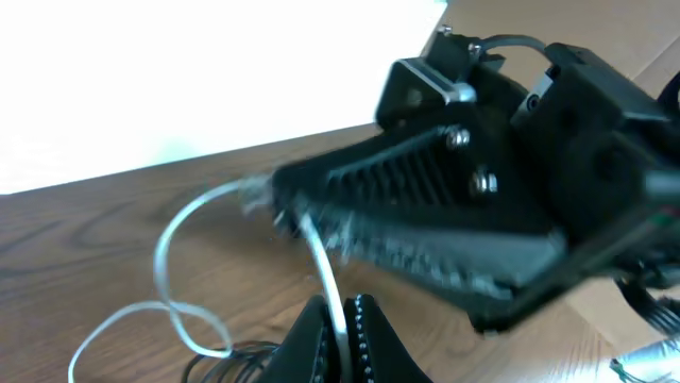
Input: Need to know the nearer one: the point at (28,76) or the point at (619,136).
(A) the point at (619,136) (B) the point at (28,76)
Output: A
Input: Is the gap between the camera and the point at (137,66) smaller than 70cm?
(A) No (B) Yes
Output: B
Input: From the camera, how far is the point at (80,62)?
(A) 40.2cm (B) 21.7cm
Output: A
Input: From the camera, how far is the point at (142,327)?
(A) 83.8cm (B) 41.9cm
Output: B
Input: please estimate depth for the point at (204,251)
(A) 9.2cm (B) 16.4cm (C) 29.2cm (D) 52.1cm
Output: D
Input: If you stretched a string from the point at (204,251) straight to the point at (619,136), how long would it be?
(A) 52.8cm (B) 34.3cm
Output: A
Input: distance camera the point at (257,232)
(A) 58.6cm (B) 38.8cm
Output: A
